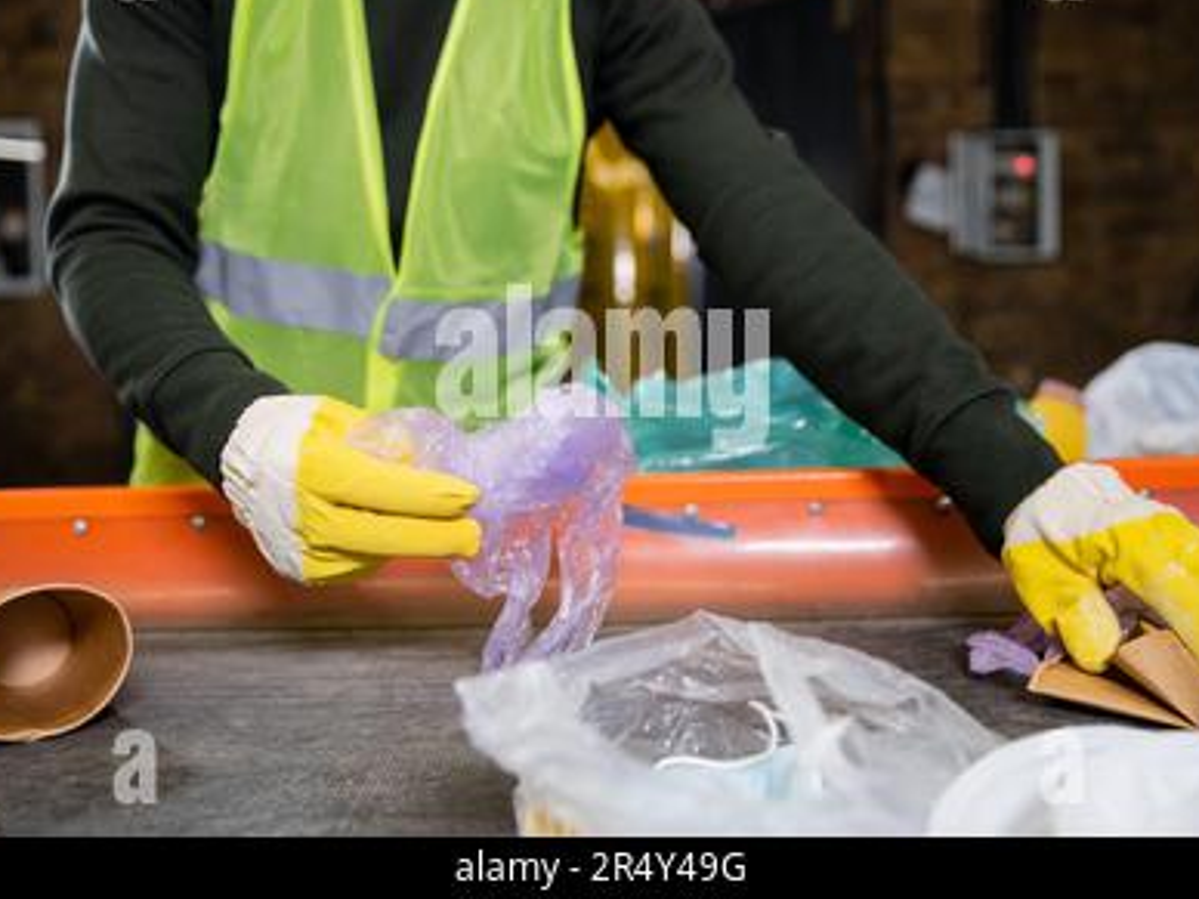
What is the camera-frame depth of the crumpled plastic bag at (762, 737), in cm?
79.0
